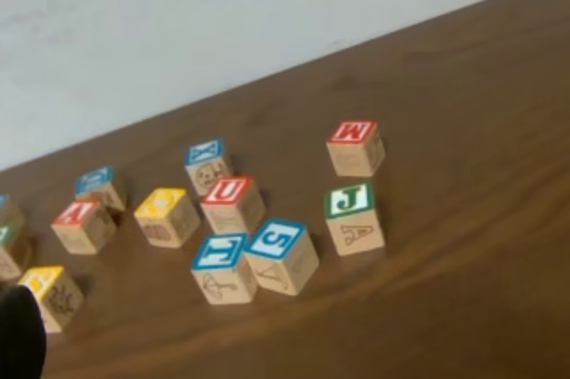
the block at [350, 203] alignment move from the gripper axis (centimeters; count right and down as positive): [1.3, 11.7]
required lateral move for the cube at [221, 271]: left
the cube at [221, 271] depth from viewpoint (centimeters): 33.5
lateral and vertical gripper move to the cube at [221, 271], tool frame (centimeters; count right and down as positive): [-6.2, 14.4]
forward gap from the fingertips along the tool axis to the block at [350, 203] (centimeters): 22.8
